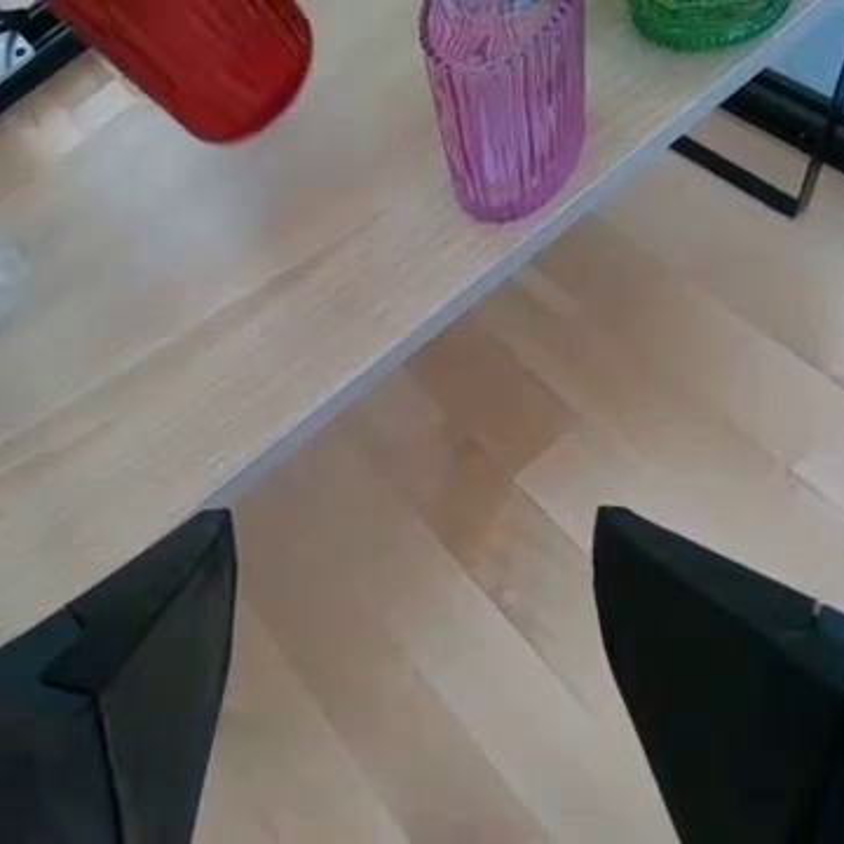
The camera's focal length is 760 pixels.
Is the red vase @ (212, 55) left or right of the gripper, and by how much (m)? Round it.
Left 0.05 m

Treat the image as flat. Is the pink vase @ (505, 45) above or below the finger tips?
Above

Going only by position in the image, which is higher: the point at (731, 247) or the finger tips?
The point at (731, 247)

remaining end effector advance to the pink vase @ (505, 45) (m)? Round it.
0.14 m

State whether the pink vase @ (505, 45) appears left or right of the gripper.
Right

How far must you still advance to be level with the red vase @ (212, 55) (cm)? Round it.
16 cm

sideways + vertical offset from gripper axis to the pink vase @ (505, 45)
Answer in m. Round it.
Right 0.04 m / up 0.08 m

